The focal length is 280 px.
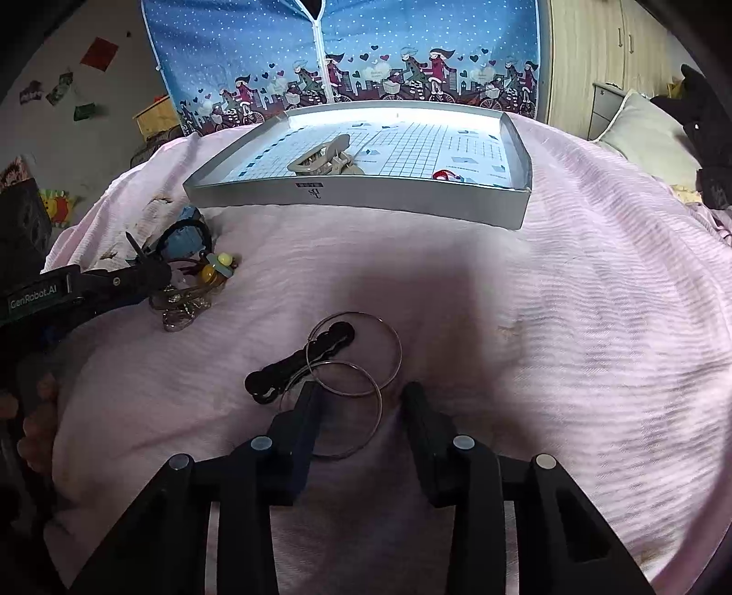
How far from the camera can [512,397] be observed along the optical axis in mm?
102

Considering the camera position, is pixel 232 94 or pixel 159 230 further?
pixel 232 94

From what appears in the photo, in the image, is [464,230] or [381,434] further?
[464,230]

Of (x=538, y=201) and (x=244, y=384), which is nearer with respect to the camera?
(x=244, y=384)

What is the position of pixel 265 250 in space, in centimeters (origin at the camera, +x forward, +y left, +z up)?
(19.1, 7.0, 5.0)

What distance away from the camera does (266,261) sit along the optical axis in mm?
183

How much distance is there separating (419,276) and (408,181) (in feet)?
0.25

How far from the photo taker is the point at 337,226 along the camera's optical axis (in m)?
0.19

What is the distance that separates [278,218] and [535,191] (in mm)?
227

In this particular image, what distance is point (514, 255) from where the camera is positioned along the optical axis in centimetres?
15.5

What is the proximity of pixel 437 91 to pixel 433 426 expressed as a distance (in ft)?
3.44

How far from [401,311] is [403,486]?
0.267 ft

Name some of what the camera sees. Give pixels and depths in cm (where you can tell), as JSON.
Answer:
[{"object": "grey tray", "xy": [366, 196], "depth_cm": 19.7}, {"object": "black wavy hair clip", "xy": [297, 365], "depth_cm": 12.5}, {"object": "blue patterned wardrobe", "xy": [343, 54]}]

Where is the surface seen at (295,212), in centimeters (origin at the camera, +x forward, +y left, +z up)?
(21.7, 5.4, 8.8)

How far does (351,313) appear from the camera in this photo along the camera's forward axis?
0.462 ft

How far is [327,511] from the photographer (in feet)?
0.28

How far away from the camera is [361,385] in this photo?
11.7cm

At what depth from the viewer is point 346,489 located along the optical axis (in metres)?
0.09
